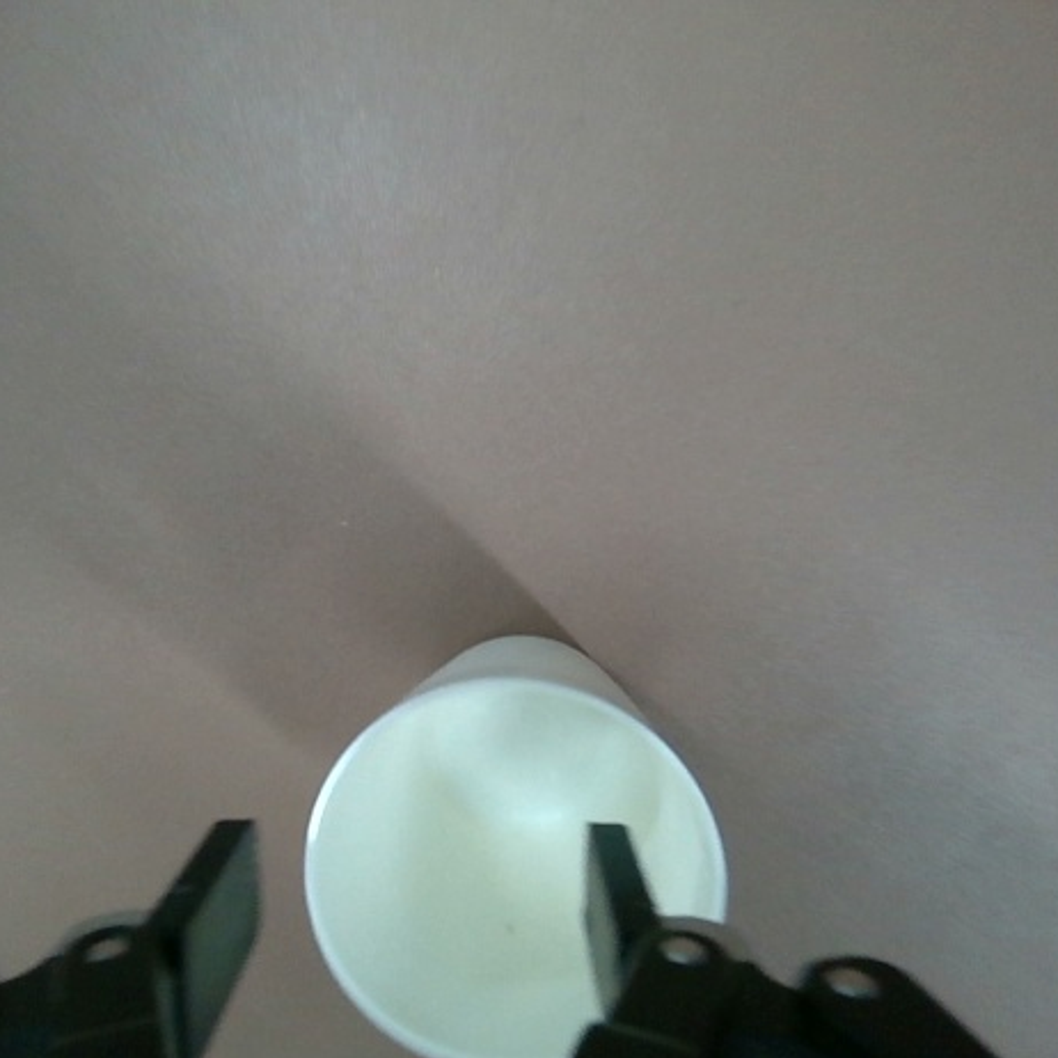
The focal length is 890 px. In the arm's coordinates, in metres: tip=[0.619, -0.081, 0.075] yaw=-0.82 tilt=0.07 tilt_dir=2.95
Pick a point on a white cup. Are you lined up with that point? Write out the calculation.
White cup: pixel (449, 823)
Where the gripper would land: (453, 750)
Gap right in the image ≈ 0.000 m
Gap up in the image ≈ -0.015 m
Image right, in the arm's axes = (cos(yaw), sin(yaw)) = (cos(-0.82), sin(-0.82)) = (0.682, -0.731)
Image up, in the arm's axes = (-sin(yaw), cos(yaw)) = (0.731, 0.682)
Move = gap right × image right + gap up × image up = 0.000 × (0.682, -0.731) + (-0.015) × (0.731, 0.682) = (-0.011, -0.010) m
Goal = tip + move = (0.619, -0.081) + (-0.011, -0.010) = (0.608, -0.091) m
Length of the move = √((-0.011)² + (-0.010)²) = 0.015 m
Lined up (within 0.02 m)? 0.015 < 0.02, so yes
